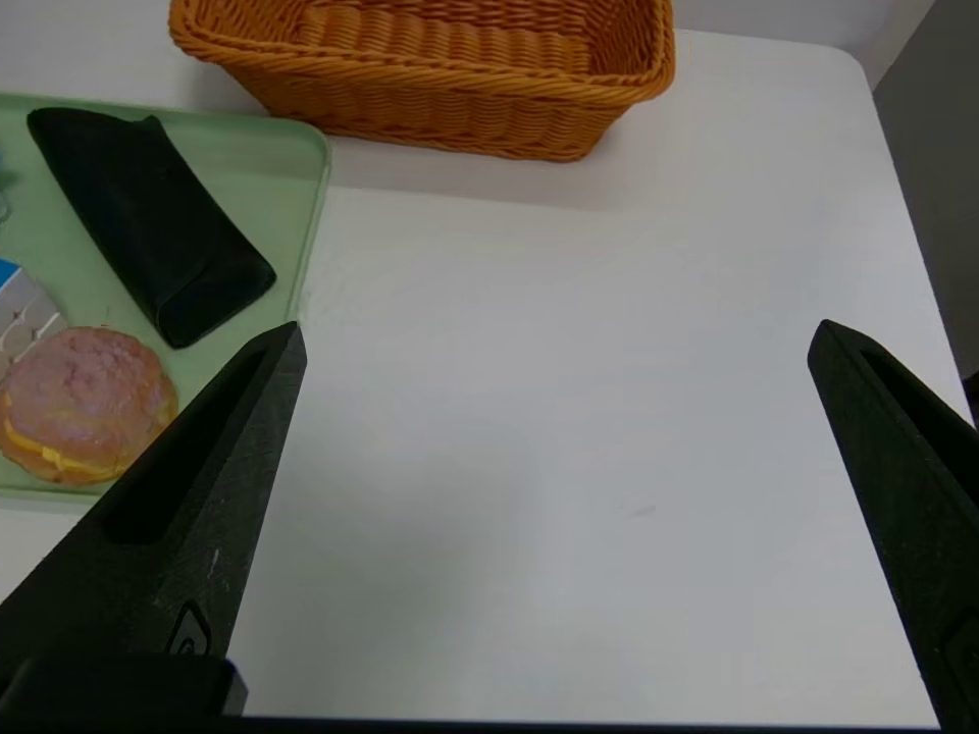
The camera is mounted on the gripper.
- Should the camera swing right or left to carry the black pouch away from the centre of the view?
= right
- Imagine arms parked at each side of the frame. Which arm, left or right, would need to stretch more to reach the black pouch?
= right
